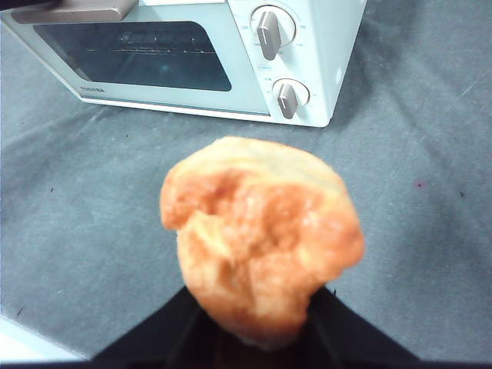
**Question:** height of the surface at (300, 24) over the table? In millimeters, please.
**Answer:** Its height is 153 mm.

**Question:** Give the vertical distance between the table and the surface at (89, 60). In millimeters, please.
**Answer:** Its height is 66 mm.

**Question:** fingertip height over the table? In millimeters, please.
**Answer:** I'd estimate 208 mm.

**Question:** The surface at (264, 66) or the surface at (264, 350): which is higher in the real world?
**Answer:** The surface at (264, 350) is higher.

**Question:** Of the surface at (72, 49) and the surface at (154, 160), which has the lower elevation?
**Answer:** It's the surface at (154, 160).

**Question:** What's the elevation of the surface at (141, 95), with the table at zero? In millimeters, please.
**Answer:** It's 41 mm up.

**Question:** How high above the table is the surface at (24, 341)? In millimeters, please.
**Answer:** Its height is 0 mm.

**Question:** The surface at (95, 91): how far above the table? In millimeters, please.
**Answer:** Its height is 41 mm.

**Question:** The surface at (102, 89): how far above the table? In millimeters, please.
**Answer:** It's 45 mm up.

